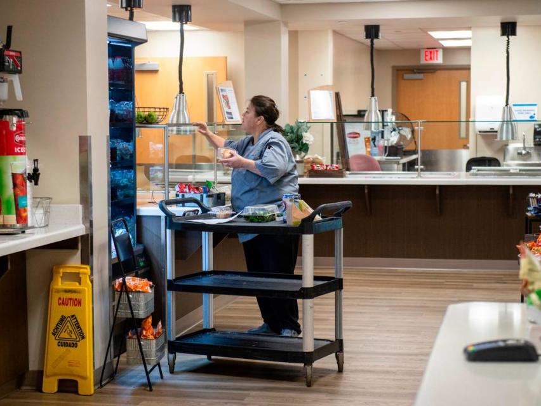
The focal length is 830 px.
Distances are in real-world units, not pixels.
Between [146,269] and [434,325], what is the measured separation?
195 cm

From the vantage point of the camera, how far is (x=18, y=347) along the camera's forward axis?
4.12m

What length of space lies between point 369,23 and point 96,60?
4832 millimetres

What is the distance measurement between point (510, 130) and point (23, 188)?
16.6 ft

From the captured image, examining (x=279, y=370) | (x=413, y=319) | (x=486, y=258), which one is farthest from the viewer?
(x=486, y=258)

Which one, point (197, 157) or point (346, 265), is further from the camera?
point (346, 265)

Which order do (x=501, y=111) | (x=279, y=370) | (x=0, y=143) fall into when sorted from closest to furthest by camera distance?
(x=0, y=143) < (x=279, y=370) < (x=501, y=111)

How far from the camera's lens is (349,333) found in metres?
5.28

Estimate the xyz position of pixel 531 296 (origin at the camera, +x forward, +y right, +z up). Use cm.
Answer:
(193, 61, -22)

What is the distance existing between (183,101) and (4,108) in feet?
8.96

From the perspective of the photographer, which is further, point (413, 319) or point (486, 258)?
point (486, 258)

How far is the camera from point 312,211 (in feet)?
13.9

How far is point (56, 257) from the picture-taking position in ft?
13.6

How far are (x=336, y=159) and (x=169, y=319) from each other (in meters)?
3.70

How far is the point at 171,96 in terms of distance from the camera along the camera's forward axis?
420 inches

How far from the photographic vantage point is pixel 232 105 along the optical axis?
7.16 metres

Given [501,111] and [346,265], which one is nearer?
[346,265]

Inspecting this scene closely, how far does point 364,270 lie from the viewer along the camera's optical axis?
7719 mm

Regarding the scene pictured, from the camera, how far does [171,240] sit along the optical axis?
174 inches

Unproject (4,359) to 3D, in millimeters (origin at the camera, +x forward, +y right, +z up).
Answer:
(4013, -1290, -757)

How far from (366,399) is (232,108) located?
12.2 ft

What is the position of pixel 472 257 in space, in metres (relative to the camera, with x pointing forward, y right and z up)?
(7.70, 1.88, -0.51)

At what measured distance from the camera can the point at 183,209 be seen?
5022 mm
